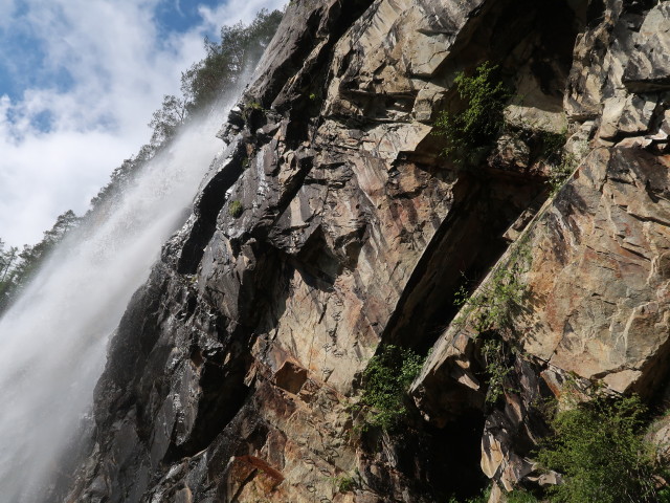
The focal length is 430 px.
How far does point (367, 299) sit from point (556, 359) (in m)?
3.84

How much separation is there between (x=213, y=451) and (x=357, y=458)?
372cm

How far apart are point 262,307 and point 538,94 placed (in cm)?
793

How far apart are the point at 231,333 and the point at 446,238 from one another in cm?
600

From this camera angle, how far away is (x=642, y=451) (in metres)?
5.32

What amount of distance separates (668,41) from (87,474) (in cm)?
1920

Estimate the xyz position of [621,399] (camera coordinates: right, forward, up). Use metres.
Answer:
(3.75, 5.63, -1.94)

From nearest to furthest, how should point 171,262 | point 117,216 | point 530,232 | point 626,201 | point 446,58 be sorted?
point 626,201, point 530,232, point 446,58, point 171,262, point 117,216

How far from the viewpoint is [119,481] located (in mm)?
13281

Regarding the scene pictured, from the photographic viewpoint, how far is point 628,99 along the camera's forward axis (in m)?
6.09

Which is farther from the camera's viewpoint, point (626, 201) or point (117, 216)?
point (117, 216)

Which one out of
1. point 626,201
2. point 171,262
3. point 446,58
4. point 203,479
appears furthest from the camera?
point 171,262

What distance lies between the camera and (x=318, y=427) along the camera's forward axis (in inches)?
367

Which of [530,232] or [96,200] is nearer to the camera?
[530,232]

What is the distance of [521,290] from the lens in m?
6.82

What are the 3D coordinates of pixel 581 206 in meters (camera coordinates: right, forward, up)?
(3.62, 6.30, 0.65)

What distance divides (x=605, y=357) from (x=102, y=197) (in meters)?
36.9

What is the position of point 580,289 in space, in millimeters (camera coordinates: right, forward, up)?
(3512, 6141, -547)

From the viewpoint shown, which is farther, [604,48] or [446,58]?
[446,58]

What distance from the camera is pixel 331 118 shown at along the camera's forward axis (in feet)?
34.1

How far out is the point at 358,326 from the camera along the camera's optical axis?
9172 mm

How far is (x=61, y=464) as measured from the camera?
16.8 metres

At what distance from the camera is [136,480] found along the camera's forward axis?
41.7ft
